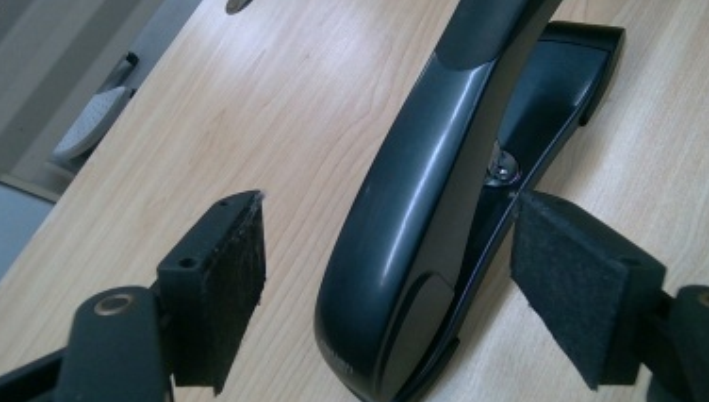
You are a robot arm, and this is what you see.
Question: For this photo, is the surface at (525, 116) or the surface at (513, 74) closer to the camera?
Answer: Looks like the surface at (513, 74).

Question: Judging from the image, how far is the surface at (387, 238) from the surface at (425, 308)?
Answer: It comes to 3.9 centimeters.

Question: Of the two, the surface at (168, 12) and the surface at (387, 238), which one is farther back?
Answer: It would be the surface at (168, 12).

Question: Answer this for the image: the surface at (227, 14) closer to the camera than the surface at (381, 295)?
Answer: No

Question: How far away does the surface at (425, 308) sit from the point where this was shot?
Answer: 17.3 centimeters or so.

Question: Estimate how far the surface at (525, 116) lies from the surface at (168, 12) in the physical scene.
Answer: Around 224.0 centimeters, point to point.

